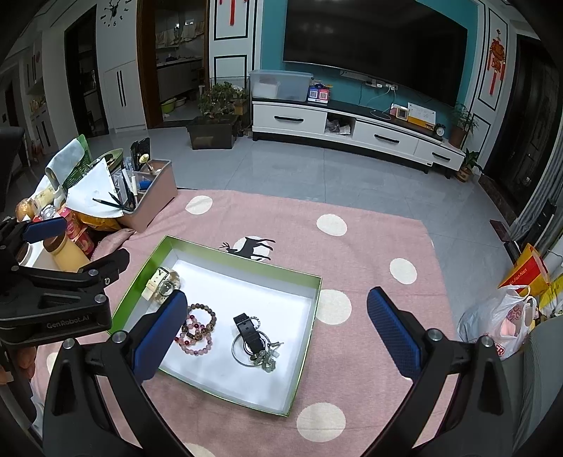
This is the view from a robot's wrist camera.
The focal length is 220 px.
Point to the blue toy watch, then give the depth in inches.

No blue toy watch in view

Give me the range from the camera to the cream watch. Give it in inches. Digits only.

11.9

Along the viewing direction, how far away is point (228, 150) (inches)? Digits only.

64.9

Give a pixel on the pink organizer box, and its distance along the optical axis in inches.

(151, 197), 17.5 in

